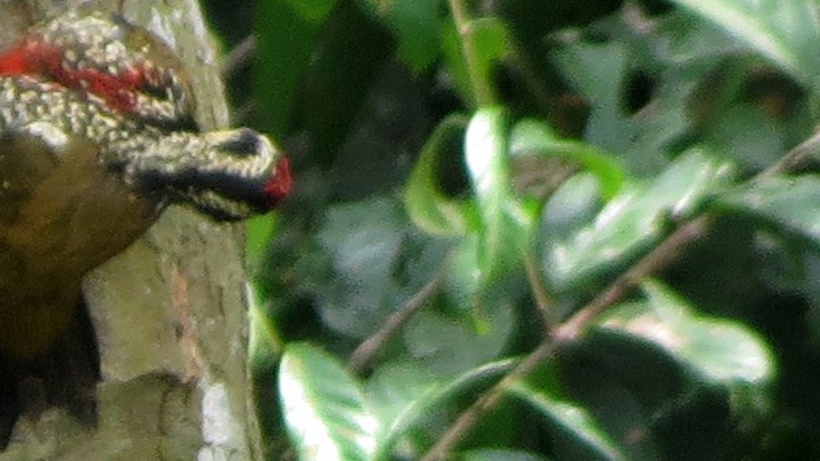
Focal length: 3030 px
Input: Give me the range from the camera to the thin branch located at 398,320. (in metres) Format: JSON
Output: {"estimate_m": 1.58}
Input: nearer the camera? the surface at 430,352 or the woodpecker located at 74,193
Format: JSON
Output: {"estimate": "woodpecker located at 74,193"}
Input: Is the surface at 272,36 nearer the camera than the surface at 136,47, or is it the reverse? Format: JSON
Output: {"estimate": "surface at 136,47"}
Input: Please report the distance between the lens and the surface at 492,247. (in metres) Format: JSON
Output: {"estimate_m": 1.42}
